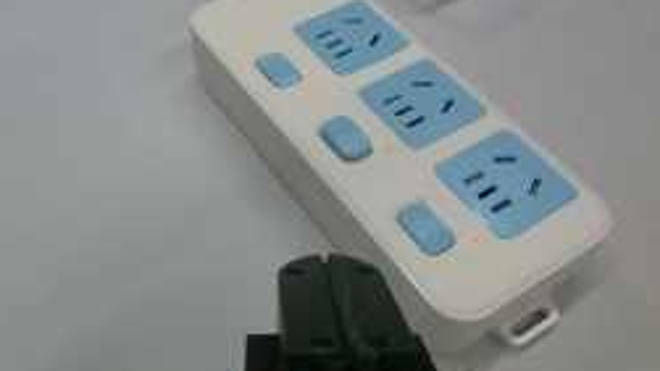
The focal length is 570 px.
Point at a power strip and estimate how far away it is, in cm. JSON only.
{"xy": [440, 196], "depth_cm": 18.1}
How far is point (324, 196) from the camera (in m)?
0.191
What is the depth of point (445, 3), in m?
0.277
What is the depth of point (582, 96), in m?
0.245
